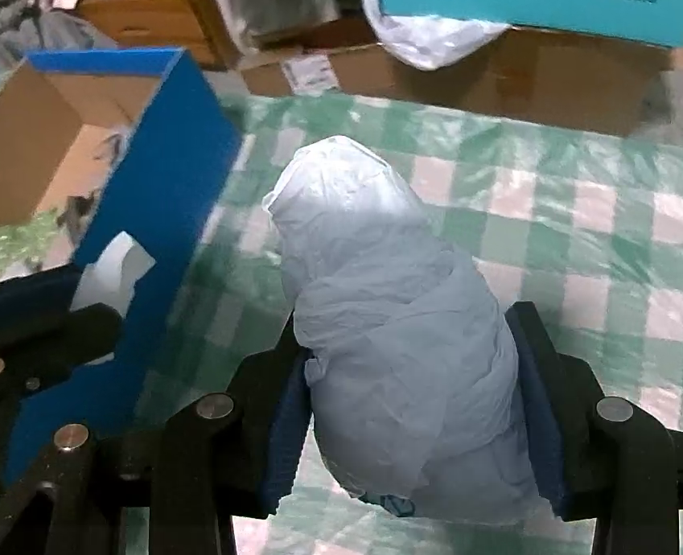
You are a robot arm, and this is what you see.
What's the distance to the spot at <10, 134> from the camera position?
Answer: Roughly 38.7 cm.
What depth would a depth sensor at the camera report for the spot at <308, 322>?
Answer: Somewhere near 9.9 cm.
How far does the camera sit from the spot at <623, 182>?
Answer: Estimated at 30.4 cm.
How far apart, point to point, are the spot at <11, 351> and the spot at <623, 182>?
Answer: About 35.7 cm.
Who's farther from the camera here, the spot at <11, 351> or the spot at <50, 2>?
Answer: I'd go with the spot at <50, 2>.
